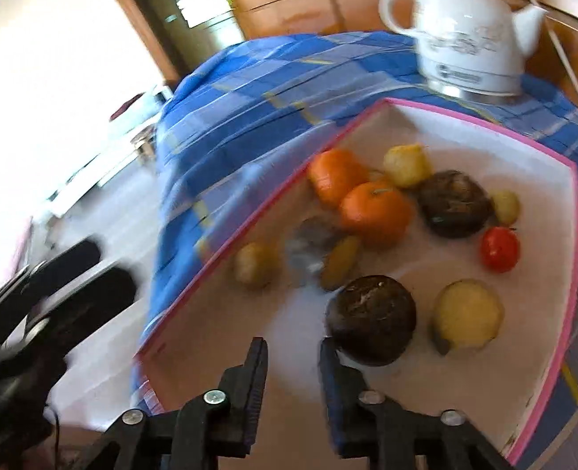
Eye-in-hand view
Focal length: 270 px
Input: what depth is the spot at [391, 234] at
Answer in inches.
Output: It's 5.6 in away.
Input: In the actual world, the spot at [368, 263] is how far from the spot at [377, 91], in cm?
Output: About 24.7 cm.
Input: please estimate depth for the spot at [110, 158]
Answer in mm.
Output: It's about 1845 mm away.
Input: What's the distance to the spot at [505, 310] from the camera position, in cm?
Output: It's about 11.1 cm away.
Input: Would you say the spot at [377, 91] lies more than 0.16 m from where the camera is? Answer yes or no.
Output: yes
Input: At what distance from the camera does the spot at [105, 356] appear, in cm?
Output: Close to 86.6 cm.
